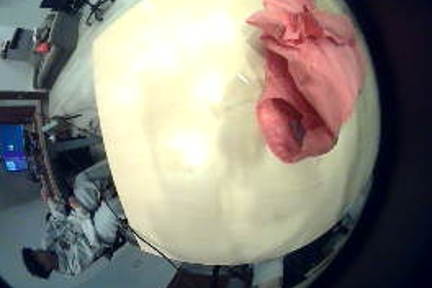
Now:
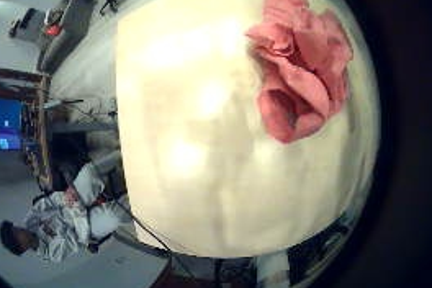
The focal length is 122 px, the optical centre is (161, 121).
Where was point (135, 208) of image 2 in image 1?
[133, 222]
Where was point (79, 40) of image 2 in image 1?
[70, 53]
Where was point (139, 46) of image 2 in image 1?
[113, 70]
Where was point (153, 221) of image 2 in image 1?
[153, 234]
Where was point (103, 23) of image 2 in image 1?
[91, 33]
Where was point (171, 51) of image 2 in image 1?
[140, 74]
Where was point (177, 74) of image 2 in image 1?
[148, 100]
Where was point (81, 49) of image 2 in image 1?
[73, 62]
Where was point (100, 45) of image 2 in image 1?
[91, 56]
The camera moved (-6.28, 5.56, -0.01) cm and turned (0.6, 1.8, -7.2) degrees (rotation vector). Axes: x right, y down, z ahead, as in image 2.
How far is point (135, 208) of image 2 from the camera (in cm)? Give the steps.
Same point in image 1: (133, 222)
Lens distortion: too large to triangulate
Depth by eye: about 29.9 cm
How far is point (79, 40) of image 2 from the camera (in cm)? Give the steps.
Same point in image 1: (70, 53)
Lens distortion: too large to triangulate
Depth by eye: about 201.4 cm
